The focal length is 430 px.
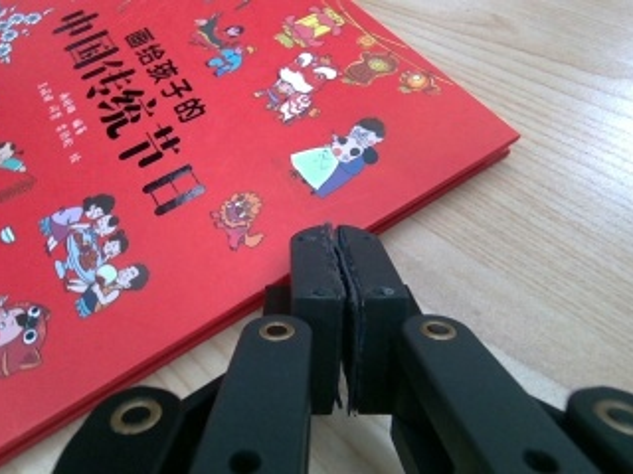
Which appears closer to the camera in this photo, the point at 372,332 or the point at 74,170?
the point at 372,332

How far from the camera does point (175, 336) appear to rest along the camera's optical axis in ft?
0.283

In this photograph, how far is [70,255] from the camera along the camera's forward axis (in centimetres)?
9.5

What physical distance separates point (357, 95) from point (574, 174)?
0.068m

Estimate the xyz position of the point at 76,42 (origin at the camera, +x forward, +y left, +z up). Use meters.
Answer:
(0.153, 0.088, 0.072)

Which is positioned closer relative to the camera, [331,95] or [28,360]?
[28,360]

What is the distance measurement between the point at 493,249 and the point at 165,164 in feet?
0.297

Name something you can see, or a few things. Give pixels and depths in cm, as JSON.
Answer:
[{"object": "book", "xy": [123, 147], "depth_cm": 11.6}]

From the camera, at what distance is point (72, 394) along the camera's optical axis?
0.264ft

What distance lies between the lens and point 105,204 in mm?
102

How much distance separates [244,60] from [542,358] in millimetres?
123

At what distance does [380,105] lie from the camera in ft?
0.414

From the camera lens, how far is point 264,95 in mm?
130

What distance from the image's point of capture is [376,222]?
0.100m

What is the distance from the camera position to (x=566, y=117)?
0.461 feet

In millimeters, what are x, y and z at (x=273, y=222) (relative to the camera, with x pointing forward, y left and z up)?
(99, 10, 3)

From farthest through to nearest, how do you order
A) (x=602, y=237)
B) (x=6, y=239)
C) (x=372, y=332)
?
(x=602, y=237) > (x=6, y=239) > (x=372, y=332)

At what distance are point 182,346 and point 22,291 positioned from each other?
3.8 cm
